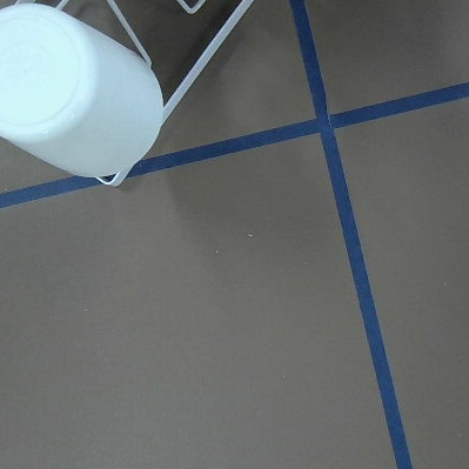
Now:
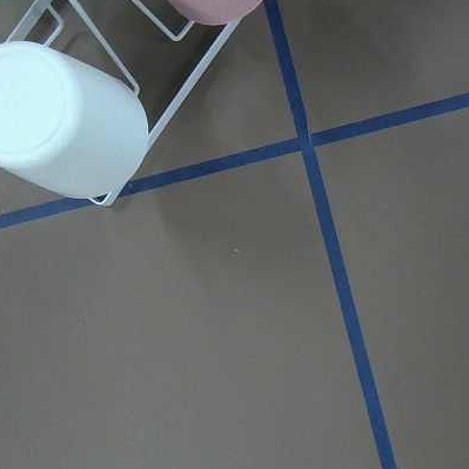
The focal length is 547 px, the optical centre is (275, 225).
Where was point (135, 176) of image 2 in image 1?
[146, 156]
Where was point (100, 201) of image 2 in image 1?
[108, 181]
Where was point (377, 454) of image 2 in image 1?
[392, 449]
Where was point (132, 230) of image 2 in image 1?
[141, 212]
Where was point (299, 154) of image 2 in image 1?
[317, 136]
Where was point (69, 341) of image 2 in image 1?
[74, 326]
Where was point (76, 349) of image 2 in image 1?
[81, 335]
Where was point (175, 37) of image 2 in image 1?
[190, 8]
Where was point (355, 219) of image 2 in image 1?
[375, 205]
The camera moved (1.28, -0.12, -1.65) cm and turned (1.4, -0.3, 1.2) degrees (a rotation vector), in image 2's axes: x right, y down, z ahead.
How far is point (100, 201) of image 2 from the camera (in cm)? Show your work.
Match in image 1: (108, 181)
Lens distortion: small
With the camera's turn undone = (108, 181) rotated by (-1.4, 0.3, -1.2) degrees = (111, 198)
Parallax in x = 111 - 100 = 11 px
Pixels from centre = 111 - 275 = -164 px
Depth = (focal length * move right - pixels from centre * move ahead) / parallax = (547 * 1.28 - (-164) * (-1.65)) / 11 = (700.16 - 270.6) / 11 = 429.56 / 11 = 39.1 cm
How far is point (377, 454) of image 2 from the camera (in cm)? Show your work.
Match in image 1: (392, 449)
Lens distortion: small
With the camera's turn undone = (392, 449) rotated by (-1.4, 0.3, -1.2) degrees = (401, 462)
Parallax in x = 401 - 377 = 24 px
Pixels from centre = 401 - 275 = 126 px
Depth = (focal length * move right - pixels from centre * move ahead) / parallax = (547 * 1.28 - 126 * (-1.65)) / 24 = (700.16 - (-207.9)) / 24 = 908.06 / 24 = 37.8 cm
